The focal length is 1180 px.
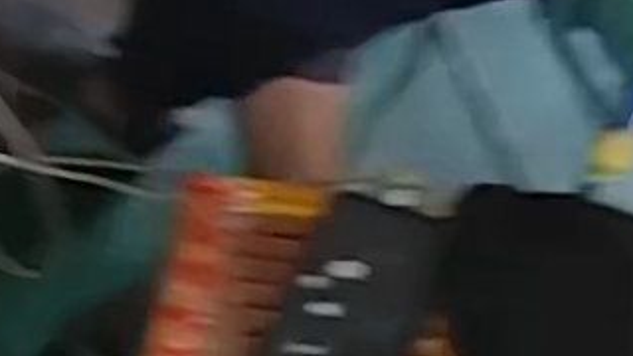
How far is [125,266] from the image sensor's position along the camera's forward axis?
3.792ft

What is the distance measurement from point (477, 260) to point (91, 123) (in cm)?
78.9

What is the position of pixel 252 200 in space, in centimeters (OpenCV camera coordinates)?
(-4.0, 1.4, 72.5)

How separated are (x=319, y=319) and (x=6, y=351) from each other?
631 millimetres

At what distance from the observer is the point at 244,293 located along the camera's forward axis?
2.202 ft

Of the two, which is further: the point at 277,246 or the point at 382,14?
the point at 382,14

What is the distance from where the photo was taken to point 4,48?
1.309 meters

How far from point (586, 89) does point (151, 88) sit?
539 millimetres

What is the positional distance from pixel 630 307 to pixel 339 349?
0.534 feet

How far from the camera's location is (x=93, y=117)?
1.357m

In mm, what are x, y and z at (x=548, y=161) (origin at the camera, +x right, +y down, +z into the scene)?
(306, -22, 1580)

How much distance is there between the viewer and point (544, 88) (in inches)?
57.37

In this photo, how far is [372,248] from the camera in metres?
0.694

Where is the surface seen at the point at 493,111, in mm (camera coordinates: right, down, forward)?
(220, -82, 1494)

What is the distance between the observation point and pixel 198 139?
4.853 feet

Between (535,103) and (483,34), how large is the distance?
0.540 feet

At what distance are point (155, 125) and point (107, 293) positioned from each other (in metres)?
0.243

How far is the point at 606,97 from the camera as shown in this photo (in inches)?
59.14

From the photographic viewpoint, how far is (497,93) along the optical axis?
146.6 cm
